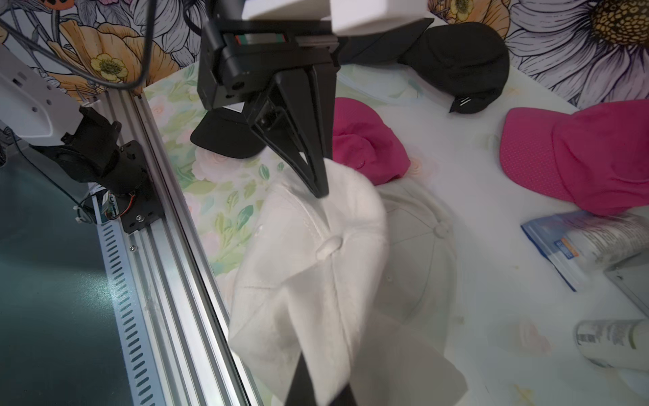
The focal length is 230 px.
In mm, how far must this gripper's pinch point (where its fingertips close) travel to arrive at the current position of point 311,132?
121

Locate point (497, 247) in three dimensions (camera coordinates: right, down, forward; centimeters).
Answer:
(26.7, 4.9, 33.7)

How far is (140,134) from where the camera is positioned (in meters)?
0.485

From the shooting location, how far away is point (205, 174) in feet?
1.424

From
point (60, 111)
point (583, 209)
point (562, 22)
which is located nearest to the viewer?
point (60, 111)

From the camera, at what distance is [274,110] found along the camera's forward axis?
172mm

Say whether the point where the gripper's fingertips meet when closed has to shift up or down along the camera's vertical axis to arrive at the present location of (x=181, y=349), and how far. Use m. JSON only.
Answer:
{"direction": "down", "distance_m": 0.133}

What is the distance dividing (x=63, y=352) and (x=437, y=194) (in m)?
0.623

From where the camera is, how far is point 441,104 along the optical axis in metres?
0.445

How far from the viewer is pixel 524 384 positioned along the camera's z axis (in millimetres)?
276

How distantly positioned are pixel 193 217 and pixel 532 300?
53.2 cm

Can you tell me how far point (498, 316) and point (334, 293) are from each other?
1.079ft

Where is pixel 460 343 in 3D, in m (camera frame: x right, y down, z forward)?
(0.187, 0.161, 0.297)

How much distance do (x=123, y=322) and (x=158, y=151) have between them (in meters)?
0.301

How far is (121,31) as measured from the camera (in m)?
0.499

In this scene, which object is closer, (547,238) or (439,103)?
(547,238)

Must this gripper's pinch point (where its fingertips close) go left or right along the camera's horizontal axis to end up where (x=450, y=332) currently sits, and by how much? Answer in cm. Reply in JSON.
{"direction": "right", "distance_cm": 17.7}

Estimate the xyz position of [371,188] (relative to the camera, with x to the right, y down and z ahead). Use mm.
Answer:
(33, -13, 142)

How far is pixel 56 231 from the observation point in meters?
0.416

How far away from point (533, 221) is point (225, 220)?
1.585 feet

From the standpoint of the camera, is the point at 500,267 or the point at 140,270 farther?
the point at 140,270

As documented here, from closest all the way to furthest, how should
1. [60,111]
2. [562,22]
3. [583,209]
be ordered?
[60,111]
[583,209]
[562,22]

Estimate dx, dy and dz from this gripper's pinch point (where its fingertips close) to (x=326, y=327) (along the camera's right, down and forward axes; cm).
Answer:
(0.2, -1.0, -0.9)

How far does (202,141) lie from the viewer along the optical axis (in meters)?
0.442

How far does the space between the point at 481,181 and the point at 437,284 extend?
0.194 m

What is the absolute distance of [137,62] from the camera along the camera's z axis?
0.551 meters

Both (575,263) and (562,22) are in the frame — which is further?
(562,22)
